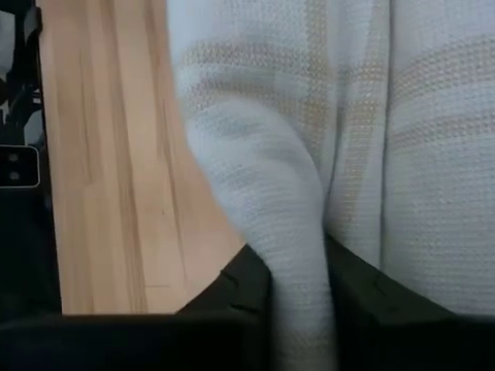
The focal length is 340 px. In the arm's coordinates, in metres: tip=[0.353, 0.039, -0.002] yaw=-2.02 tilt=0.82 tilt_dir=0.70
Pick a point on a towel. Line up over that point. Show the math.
Towel: pixel (293, 206)
Where the gripper would land: (308, 239)
Error right in the image ≈ 0.014 m (measured in the arm's xy plane; from this camera angle, the point appears left of the landing spot)
Error up in the image ≈ 0.015 m
Image right, in the arm's axes = (cos(yaw), sin(yaw)) = (cos(-2.02), sin(-2.02)) = (-0.434, -0.901)
Image up, in the arm's axes = (-sin(yaw), cos(yaw)) = (0.901, -0.434)
Move = error right · image right + error up · image up = 0.014 · (-0.434, -0.901) + 0.015 · (0.901, -0.434) = (0.007, -0.019) m
Target = tip + move = (0.353, 0.039) + (0.007, -0.019) = (0.360, 0.020) m
Length of the move = √(0.007² + (-0.019)²) = 0.02025 m
Lined up to begin with (within 0.02 m)? 0.02025 ≥ 0.02, so no
